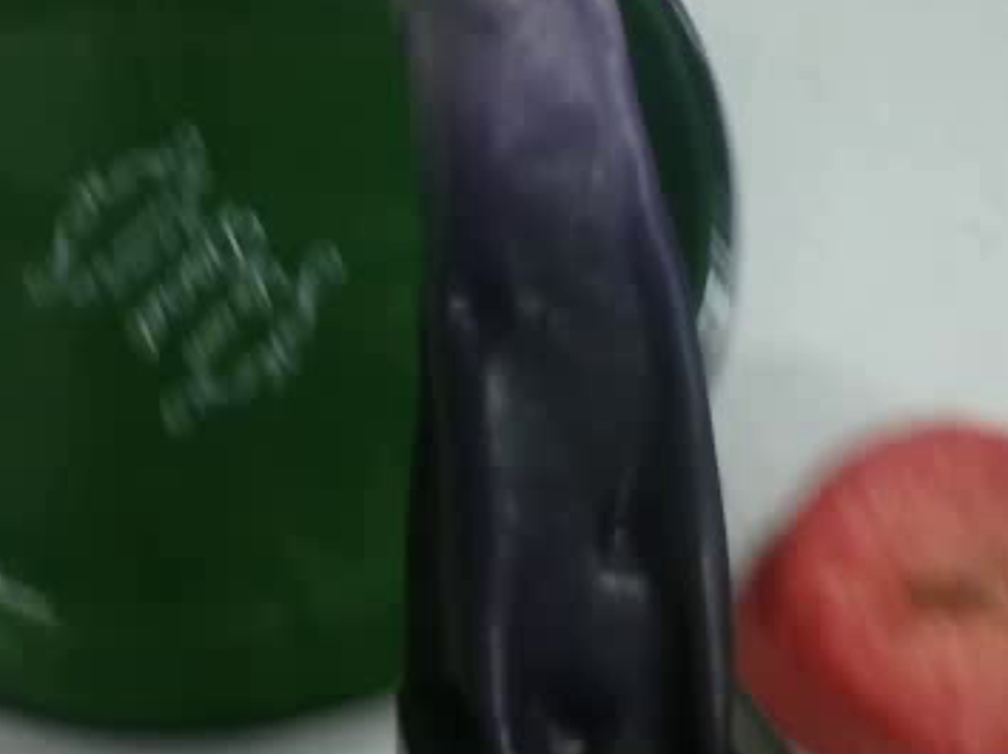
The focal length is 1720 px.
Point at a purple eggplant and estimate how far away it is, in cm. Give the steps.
Pixel: (565, 681)
Edges: (419, 411), (703, 407)
Size in pixels = sqrt((703 - 419)^2 + (411 - 407)^2) = 284 px
Real size: about 2.6 cm
Depth = focal length * real size / size in pixels = 1720 * 2.6 / 284 = 15.7 cm
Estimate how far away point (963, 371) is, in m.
0.378
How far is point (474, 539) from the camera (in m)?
0.157
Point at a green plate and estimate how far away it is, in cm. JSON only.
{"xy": [41, 237], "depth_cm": 38.8}
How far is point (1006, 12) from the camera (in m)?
0.400
